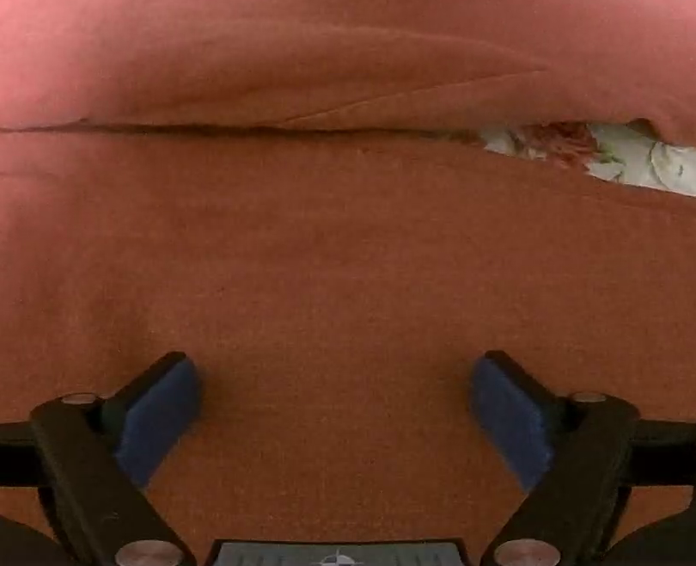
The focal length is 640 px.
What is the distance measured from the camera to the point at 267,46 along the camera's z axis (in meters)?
0.19

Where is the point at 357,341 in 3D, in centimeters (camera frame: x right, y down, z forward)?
(0.2, 1.4, 15.5)

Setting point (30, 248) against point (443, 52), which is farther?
point (443, 52)

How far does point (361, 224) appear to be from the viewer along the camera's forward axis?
0.554 feet

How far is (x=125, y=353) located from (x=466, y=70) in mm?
131

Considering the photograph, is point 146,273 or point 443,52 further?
point 443,52

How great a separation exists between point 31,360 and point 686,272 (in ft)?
0.58

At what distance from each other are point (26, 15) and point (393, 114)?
0.14 meters

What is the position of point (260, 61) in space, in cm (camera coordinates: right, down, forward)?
(-2.6, -6.7, 18.4)

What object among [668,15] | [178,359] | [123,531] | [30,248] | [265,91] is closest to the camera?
[123,531]

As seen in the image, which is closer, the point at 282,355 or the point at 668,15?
the point at 282,355

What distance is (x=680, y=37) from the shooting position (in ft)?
0.69

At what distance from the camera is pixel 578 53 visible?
202mm

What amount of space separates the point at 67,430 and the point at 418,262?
0.10 meters

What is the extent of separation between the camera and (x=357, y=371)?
15.1 cm

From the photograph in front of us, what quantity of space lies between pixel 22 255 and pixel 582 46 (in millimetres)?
193

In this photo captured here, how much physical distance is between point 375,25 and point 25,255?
13.1 centimetres

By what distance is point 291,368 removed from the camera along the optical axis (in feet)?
0.50

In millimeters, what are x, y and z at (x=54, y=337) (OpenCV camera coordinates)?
(-74, 15, 149)

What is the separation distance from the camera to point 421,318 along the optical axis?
157 mm

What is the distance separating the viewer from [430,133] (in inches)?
7.41

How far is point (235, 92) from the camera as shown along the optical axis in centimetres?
18.2

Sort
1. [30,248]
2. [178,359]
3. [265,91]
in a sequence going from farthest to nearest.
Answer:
[265,91] → [30,248] → [178,359]
